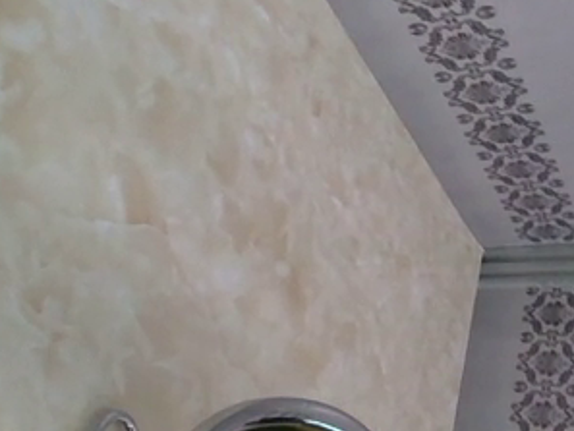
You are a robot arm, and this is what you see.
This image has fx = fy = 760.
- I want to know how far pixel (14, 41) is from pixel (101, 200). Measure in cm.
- 8.6 cm
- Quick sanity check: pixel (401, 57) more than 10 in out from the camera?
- yes
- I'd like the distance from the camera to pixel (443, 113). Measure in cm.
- 72.4 cm
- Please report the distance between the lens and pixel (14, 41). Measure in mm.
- 354 mm
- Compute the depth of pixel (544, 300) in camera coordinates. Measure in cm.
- 87.8 cm
